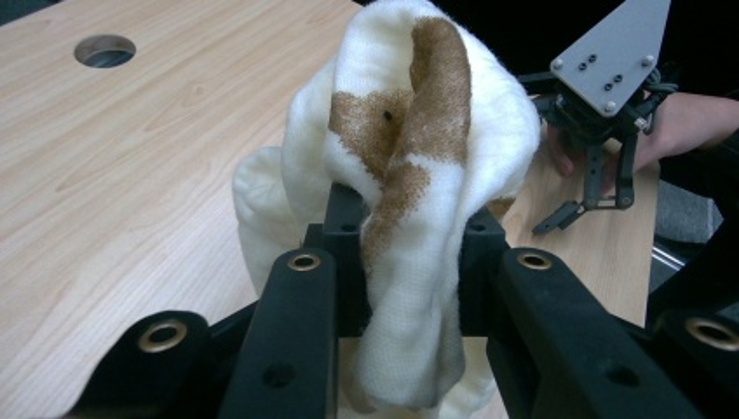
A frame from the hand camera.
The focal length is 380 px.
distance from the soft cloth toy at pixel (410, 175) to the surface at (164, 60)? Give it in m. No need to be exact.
0.37 m
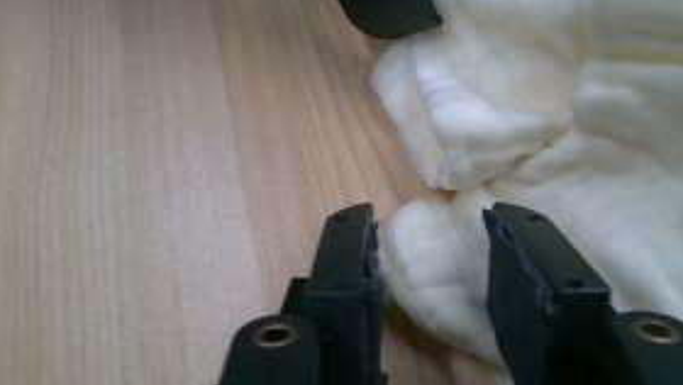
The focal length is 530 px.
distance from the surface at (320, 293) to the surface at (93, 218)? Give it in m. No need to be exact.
0.08 m
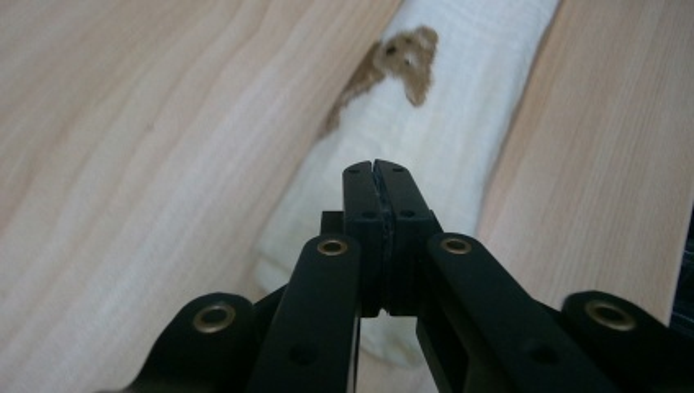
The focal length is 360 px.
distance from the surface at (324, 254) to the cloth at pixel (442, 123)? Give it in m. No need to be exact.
0.12 m
